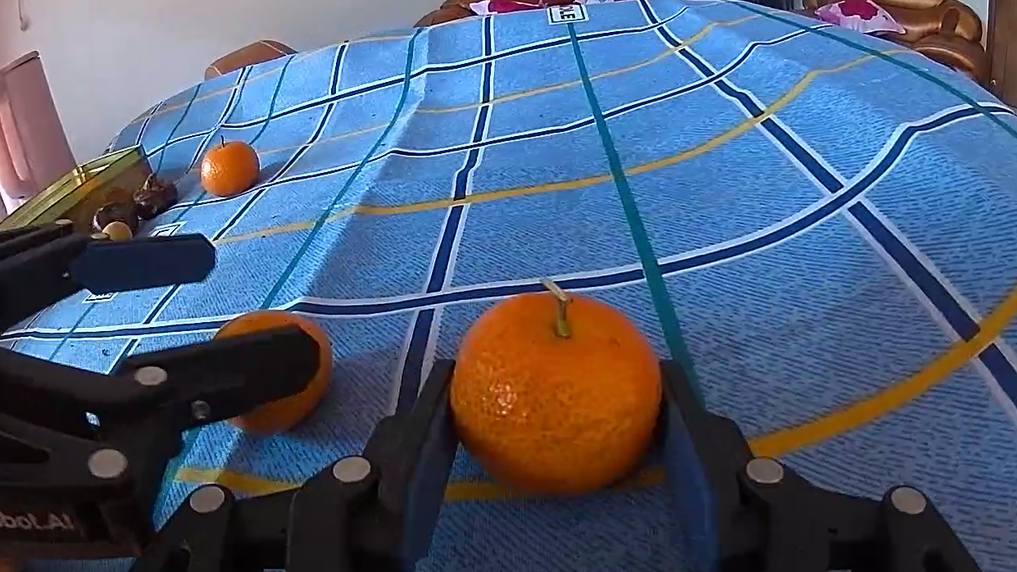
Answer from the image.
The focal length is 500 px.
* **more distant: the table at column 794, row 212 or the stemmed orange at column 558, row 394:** the table
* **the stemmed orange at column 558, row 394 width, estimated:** 1.7 inches
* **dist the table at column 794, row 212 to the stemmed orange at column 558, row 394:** 4.9 inches
